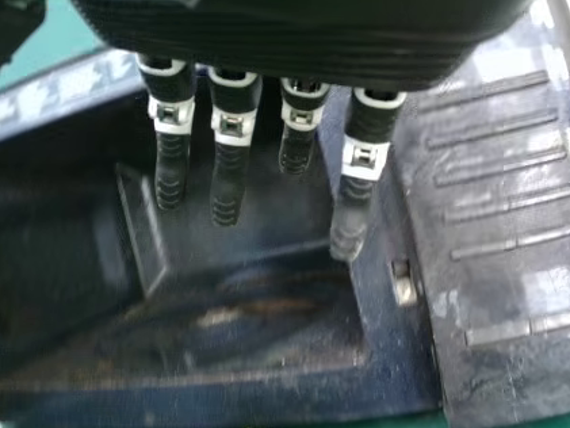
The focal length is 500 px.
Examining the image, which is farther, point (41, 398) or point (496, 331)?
point (41, 398)

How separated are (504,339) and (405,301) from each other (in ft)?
0.189

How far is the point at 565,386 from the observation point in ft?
0.728

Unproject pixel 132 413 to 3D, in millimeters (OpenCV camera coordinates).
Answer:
(-104, 137, 321)

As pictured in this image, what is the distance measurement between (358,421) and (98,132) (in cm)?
27.9

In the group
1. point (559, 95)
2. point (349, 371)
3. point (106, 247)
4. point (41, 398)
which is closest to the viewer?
point (559, 95)

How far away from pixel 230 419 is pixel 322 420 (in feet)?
0.192

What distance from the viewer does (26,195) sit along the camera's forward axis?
44.7cm

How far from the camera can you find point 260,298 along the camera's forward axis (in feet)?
1.737

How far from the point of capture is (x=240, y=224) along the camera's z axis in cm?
59.7

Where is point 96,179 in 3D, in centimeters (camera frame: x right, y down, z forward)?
(-22.0, -4.0, 56.6)

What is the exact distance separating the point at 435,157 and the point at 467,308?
73 mm

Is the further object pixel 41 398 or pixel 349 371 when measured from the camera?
pixel 41 398

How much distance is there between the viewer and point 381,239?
0.264m

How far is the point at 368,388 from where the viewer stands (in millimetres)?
275

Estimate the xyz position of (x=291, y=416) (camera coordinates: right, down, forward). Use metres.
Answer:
(0.004, 0.121, 0.289)

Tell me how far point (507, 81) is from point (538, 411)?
163mm

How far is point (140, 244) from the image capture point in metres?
0.622

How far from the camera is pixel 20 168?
428 mm

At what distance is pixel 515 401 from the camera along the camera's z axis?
22.8 cm

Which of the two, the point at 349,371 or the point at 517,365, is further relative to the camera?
the point at 349,371

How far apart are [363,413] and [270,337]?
103 millimetres

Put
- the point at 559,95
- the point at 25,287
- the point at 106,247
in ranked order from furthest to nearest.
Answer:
the point at 106,247 → the point at 25,287 → the point at 559,95
